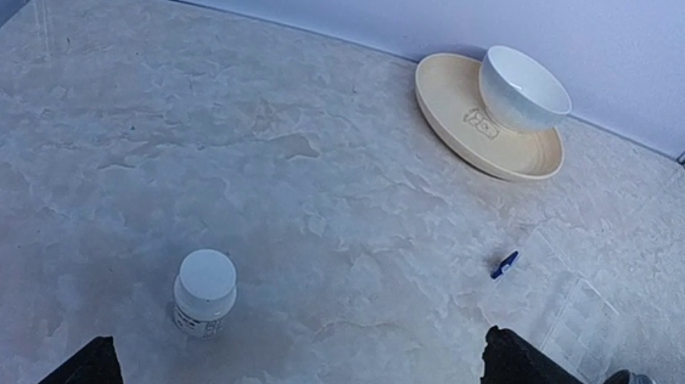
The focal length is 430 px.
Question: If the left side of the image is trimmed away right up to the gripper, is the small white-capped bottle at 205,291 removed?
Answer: yes

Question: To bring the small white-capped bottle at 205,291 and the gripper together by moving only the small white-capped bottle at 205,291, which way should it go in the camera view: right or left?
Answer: right

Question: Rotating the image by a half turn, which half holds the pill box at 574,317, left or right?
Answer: left

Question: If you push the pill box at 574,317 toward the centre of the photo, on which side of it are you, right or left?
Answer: right

